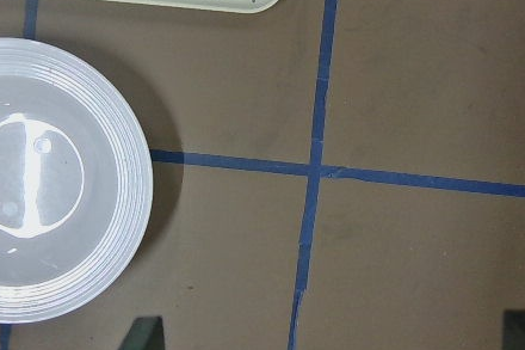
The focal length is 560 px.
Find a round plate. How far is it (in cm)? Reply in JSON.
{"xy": [30, 185], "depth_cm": 45.8}
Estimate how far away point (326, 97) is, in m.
0.462
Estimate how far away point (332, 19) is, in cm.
45.8
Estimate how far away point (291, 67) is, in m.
0.460
